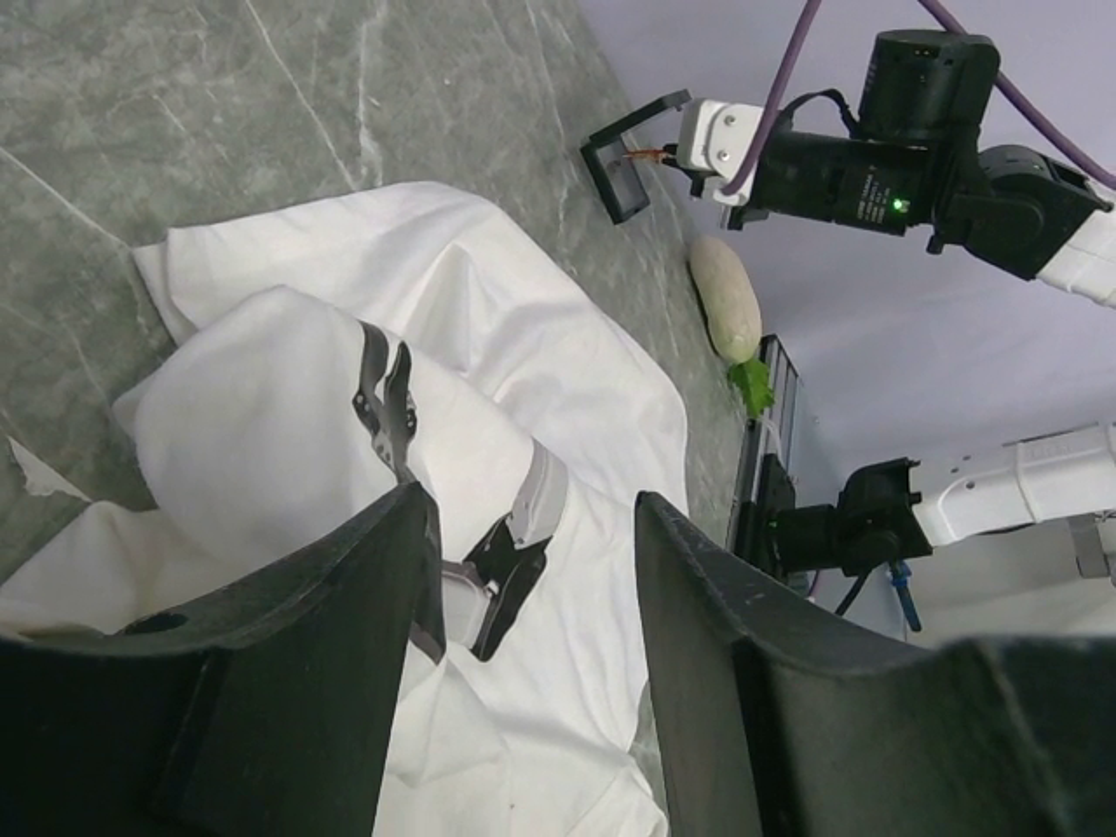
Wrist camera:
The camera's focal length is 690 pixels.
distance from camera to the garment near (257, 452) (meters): 0.189
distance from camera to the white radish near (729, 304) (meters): 0.664
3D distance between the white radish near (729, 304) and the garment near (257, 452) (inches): 21.8
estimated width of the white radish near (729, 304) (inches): 1.9
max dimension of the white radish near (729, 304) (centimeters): 12.8
